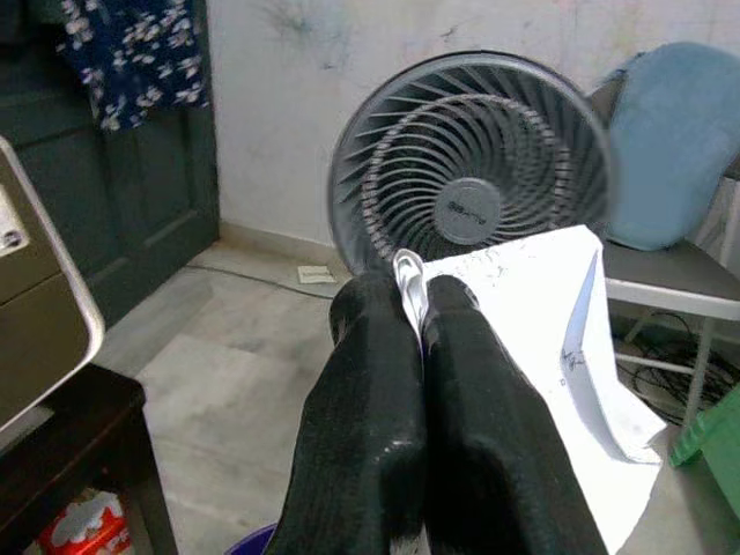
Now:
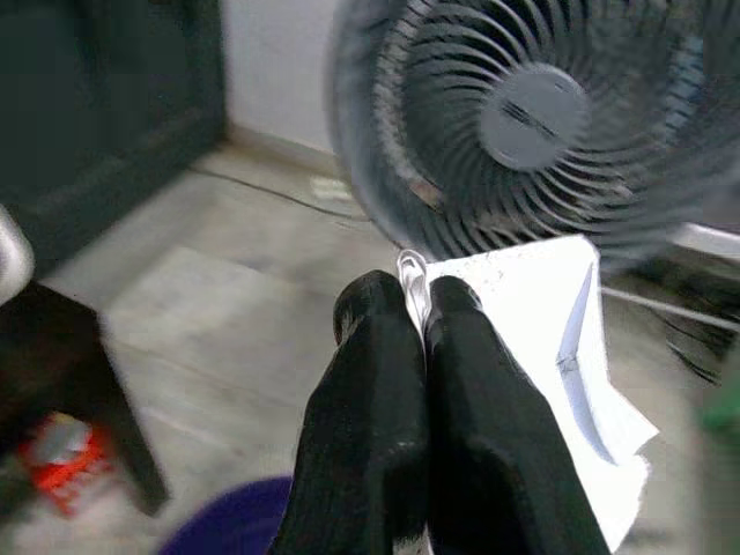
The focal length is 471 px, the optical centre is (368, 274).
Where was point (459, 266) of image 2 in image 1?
on the gripper
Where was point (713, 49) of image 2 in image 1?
[575, 163]
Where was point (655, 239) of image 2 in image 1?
hidden
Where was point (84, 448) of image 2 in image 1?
[107, 524]
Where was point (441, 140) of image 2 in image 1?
[408, 228]
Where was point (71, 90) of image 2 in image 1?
[88, 204]
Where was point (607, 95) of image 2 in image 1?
[516, 193]
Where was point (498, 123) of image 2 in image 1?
[446, 215]
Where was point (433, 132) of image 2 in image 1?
[402, 223]
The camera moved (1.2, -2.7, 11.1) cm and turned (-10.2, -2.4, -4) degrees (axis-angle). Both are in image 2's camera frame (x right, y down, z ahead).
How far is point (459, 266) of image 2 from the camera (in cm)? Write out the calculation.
Same point in image 1: it moves with the camera, so can't triangulate
Depth ≈ 11.6 cm
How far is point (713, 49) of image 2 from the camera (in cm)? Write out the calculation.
Same point in image 1: (575, 163)
Lens distortion: small
Without the rotation = (575, 163) rotated by (10.2, 2.4, 4) degrees = (623, 83)
Parallax in x = 623 - 713 = -90 px
Pixels from centre = 623 - 368 = 255 px
Depth = (focal length * move right - pixels from centre * move ahead) / parallax = (471 * 1.2 - 255 * 11.1) / (-90) = (565.2 - 2830.5) / (-90) = -2265.3 / (-90) = 25.2 cm
